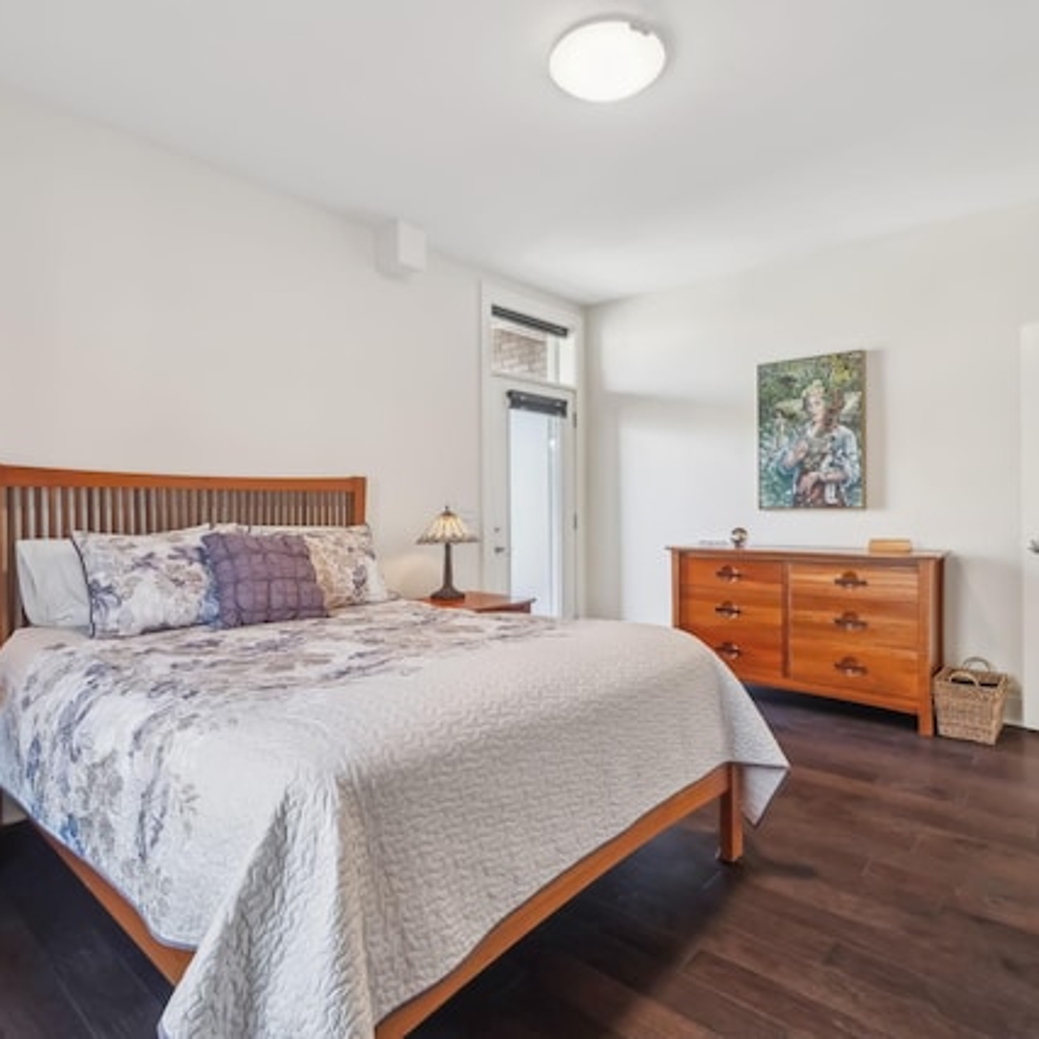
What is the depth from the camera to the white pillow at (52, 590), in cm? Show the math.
Opposite edges: (52, 538), (52, 628)
Actual span across the view: about 31.4 cm
Span in pixels = 628 - 538 = 90 px
Focal length: about 670 px
Depth = focal length * actual span / span in pixels = 670 * 31.4 / 90 = 233.8 cm
